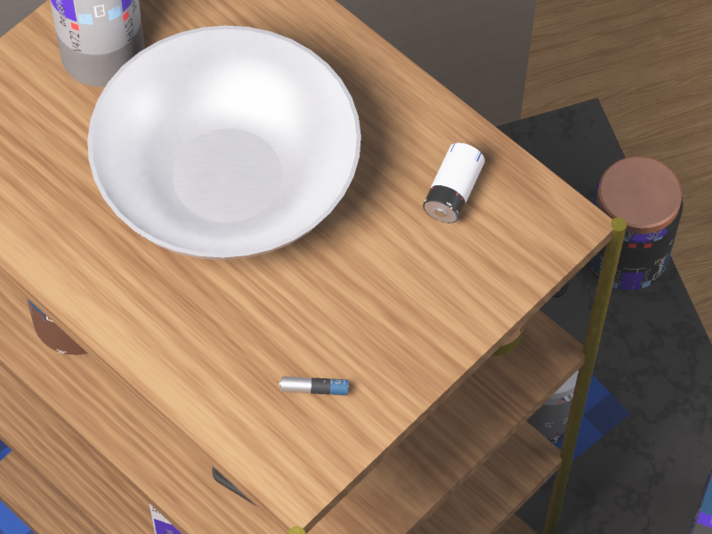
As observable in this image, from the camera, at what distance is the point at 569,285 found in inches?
85.99

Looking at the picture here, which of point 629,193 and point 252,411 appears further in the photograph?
point 629,193

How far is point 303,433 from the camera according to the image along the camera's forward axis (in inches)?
57.14

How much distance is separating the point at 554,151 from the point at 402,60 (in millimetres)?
687

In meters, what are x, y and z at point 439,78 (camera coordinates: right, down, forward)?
(0.094, -0.212, 2.520)

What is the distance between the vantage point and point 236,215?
5.003 ft

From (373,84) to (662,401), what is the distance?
2.171 feet

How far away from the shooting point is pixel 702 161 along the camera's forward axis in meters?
3.365

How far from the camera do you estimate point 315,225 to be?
1.467 meters

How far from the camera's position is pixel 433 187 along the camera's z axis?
151.7cm

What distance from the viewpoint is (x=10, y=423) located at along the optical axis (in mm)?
1878

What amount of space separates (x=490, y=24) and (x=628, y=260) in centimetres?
43.8

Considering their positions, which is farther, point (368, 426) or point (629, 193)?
point (629, 193)

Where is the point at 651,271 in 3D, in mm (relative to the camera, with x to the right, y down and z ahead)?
(283, 4, 2150)

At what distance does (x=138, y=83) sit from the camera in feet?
5.045

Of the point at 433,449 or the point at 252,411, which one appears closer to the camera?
the point at 252,411

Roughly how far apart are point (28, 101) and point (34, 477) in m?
0.585

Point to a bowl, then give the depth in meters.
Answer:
[224,141], 1.553 meters
